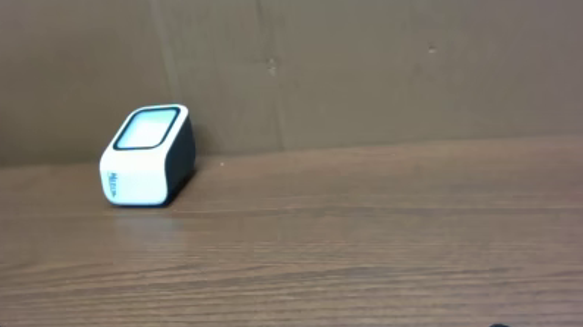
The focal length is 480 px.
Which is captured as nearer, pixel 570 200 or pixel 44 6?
pixel 570 200

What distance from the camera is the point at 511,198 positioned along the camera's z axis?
1.541 ft

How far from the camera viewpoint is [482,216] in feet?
1.469

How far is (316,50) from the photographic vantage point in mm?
590

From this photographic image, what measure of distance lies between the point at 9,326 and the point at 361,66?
1.522 feet

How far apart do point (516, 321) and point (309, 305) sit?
143 mm

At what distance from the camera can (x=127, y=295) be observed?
409 mm

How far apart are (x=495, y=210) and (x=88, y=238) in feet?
1.368

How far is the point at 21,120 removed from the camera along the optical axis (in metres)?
0.723

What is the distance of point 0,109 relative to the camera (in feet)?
2.368

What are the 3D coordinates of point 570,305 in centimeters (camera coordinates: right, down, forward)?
(18.9, 9.7, 33.8)

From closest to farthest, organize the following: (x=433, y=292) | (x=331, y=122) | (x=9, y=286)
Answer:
(x=433, y=292) → (x=9, y=286) → (x=331, y=122)

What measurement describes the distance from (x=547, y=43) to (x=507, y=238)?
9.87 inches

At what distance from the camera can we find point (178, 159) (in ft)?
1.877

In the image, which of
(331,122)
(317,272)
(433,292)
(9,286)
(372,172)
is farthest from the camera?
(331,122)

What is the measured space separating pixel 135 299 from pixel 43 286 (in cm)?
11.0

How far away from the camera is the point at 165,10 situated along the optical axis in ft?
1.980

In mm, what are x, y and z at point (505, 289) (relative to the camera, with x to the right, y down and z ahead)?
(156, 93, 360)

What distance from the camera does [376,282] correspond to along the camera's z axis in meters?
0.385

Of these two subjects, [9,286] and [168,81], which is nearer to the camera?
[9,286]

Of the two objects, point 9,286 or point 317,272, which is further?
point 9,286

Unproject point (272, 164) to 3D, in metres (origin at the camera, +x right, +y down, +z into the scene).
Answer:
(-0.026, 0.002, 0.618)

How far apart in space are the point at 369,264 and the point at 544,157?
0.846ft
